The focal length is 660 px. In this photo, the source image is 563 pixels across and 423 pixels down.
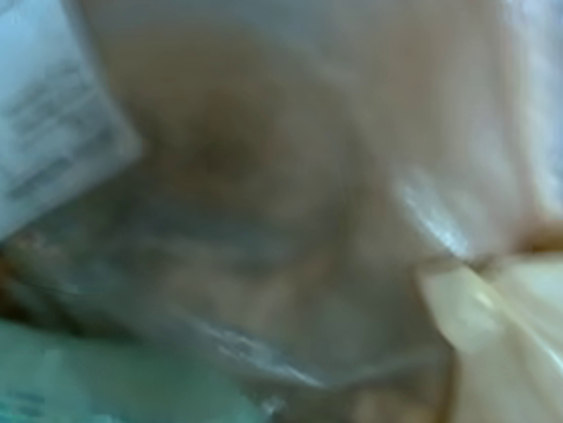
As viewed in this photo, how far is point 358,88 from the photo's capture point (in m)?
0.10

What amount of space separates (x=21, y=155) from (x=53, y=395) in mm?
51

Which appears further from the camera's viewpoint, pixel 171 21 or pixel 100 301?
pixel 100 301

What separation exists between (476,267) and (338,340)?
27 millimetres

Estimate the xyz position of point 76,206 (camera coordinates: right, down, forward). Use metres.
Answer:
(-0.035, -0.001, 0.110)

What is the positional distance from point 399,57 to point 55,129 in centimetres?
5.4

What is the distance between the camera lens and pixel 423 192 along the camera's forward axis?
0.345ft

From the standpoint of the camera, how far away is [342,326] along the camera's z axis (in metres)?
0.12

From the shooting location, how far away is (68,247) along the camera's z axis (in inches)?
4.64

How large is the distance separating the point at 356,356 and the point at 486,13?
0.195ft

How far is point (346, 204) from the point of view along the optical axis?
0.11 m

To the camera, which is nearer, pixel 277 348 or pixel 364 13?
pixel 364 13

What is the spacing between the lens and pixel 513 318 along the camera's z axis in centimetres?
10.7

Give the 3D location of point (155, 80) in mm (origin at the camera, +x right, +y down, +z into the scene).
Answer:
(-20, -20, 103)

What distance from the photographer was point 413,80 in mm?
102

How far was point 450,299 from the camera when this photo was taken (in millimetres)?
108

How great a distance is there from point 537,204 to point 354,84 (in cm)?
3.3

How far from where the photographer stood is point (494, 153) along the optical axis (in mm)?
103

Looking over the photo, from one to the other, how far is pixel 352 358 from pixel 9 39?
79 mm

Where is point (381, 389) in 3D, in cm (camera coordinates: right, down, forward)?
(1.8, 3.2, 11.9)

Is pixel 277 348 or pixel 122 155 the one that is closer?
pixel 122 155
